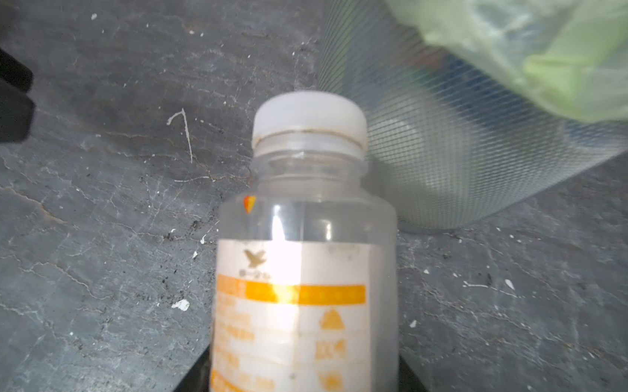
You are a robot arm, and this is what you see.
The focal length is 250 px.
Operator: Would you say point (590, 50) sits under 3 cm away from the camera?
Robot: no
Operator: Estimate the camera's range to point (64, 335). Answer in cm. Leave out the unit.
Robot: 17.4
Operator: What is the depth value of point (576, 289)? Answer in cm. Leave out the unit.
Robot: 24.1
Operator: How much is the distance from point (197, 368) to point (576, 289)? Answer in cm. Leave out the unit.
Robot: 32.5
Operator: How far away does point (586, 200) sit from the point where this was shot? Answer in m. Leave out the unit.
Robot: 0.288
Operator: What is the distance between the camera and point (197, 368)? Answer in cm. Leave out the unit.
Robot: 7.3
